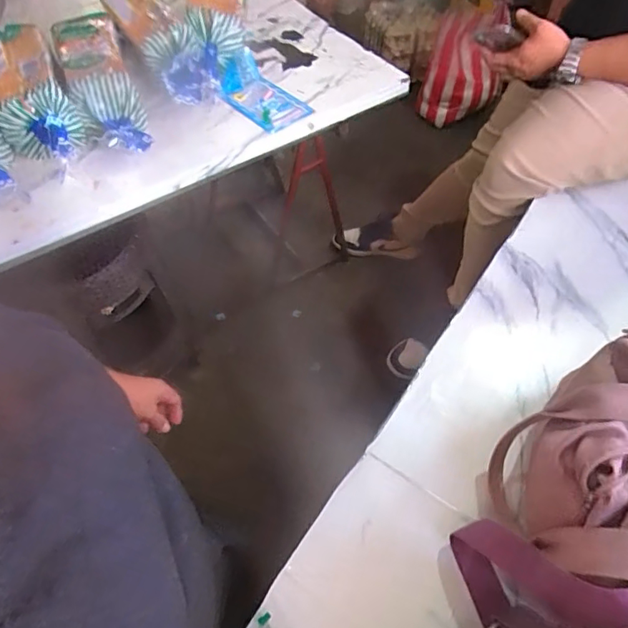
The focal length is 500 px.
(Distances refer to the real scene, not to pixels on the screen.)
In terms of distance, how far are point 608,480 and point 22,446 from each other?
1.469 feet

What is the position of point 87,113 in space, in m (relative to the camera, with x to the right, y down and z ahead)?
(-0.400, -0.355, 0.885)

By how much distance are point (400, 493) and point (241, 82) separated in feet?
2.835

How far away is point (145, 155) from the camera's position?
908 mm

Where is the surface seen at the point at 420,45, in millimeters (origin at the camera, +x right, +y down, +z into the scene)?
(426, -1073, 2004)

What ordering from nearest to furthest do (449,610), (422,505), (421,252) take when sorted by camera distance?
(449,610) < (422,505) < (421,252)

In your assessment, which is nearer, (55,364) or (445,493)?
(55,364)

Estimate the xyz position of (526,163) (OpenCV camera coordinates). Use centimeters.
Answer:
(36.9, -26.2, 86.9)

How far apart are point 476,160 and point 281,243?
700mm

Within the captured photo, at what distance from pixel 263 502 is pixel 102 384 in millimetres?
1294

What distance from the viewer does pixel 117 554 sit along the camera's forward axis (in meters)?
0.231

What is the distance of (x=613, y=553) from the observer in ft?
1.388

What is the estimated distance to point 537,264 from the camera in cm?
79.6

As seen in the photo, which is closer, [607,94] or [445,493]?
[445,493]

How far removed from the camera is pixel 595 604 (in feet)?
1.373

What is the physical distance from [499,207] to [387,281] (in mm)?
700

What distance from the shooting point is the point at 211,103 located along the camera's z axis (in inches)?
39.90

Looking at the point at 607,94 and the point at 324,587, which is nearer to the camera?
the point at 324,587

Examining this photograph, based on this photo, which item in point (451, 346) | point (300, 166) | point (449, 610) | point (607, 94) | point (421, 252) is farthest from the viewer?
point (421, 252)

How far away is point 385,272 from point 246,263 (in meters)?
0.479

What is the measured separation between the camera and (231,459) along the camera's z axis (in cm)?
153.2

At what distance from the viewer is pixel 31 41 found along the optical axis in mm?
933

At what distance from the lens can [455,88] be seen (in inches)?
81.40
